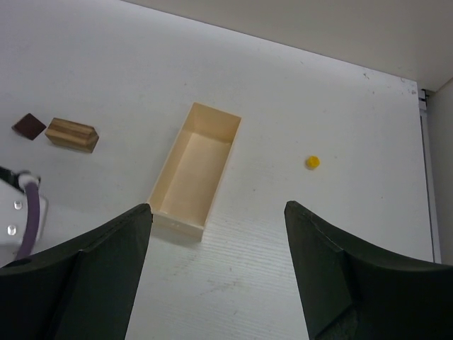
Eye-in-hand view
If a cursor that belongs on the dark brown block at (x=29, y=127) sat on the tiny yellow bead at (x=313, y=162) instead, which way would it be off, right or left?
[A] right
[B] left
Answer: [A] right
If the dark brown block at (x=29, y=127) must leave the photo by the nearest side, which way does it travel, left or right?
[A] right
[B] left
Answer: [B] left
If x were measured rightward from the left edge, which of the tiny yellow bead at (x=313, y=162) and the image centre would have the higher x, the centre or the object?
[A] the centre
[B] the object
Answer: [B] the object
